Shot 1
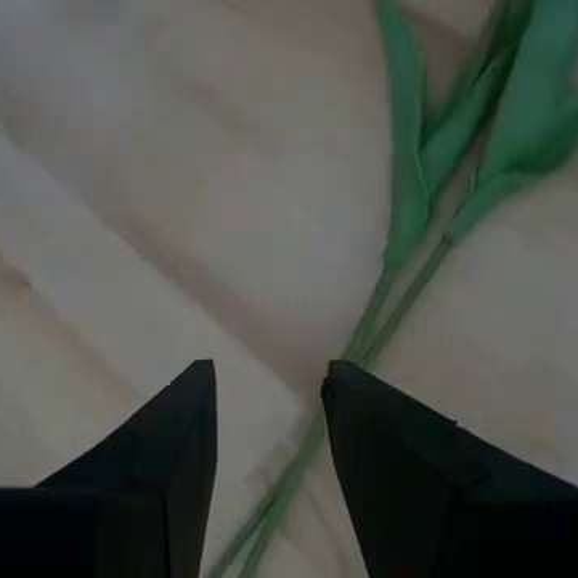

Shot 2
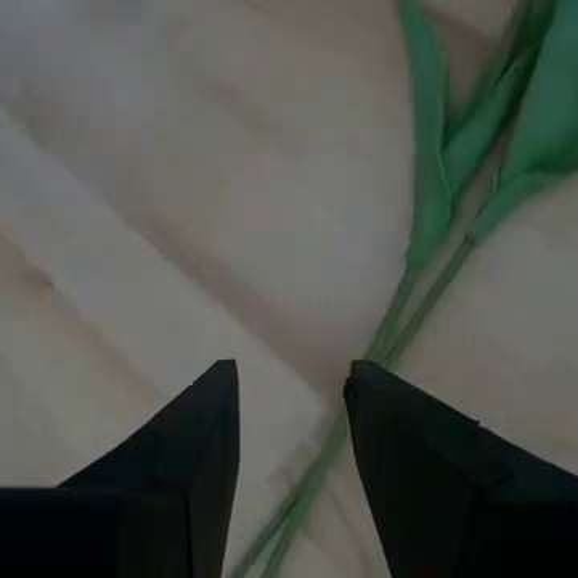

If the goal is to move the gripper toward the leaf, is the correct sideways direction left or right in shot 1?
right

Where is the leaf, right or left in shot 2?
right

